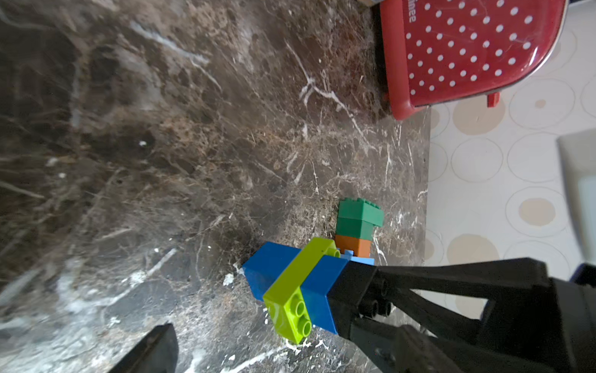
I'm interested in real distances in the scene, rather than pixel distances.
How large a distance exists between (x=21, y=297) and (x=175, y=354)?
74 millimetres

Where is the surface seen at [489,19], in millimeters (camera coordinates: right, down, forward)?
(220, -180, 315)

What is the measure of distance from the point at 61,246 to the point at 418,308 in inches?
7.67

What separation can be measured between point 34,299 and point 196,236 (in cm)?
7.9

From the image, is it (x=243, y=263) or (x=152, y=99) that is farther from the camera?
(x=243, y=263)

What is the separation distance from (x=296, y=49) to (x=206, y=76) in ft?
0.360

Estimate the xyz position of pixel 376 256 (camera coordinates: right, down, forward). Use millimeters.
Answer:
(124, 105, 414)

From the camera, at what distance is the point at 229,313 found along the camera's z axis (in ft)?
0.614

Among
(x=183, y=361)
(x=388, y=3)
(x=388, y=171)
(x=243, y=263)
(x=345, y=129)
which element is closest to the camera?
(x=183, y=361)

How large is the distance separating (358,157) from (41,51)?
1.043 feet

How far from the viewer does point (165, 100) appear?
149mm

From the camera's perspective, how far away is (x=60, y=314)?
0.362ft

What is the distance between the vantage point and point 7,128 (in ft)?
0.320

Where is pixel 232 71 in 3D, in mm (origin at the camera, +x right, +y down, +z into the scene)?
(-49, -78, 187)

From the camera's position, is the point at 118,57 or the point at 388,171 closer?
the point at 118,57

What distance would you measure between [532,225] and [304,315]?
68.1 centimetres

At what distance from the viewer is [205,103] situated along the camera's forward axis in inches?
6.69

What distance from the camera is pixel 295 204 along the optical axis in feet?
0.812

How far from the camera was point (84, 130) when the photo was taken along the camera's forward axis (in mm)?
118

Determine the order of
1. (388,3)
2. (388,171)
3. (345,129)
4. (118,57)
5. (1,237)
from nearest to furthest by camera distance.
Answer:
(1,237)
(118,57)
(345,129)
(388,3)
(388,171)

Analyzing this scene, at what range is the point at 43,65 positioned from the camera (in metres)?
0.106

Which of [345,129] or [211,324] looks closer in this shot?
[211,324]

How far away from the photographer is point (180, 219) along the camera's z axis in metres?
0.156
